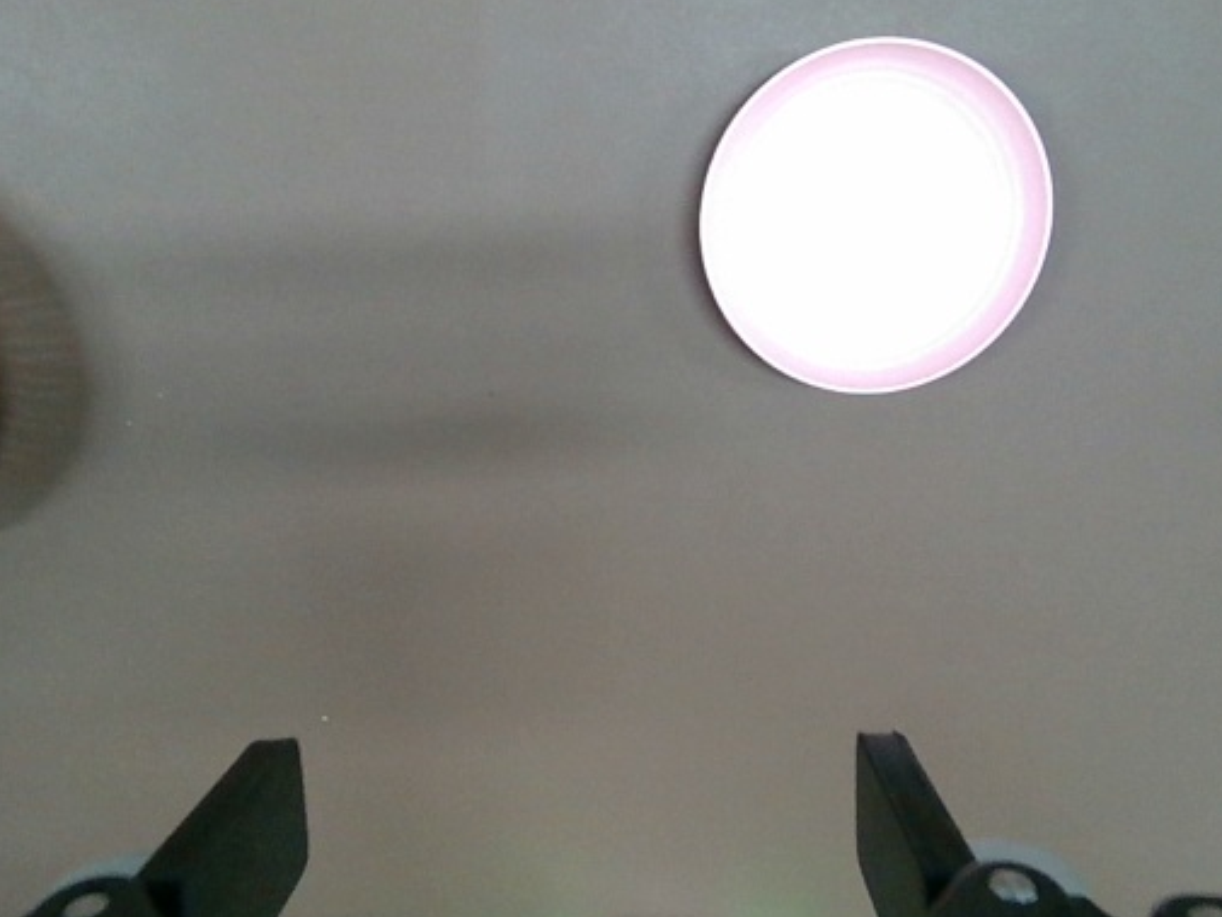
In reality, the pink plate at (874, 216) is 19.8 cm wide.
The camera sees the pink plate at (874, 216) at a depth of 53.2 cm.
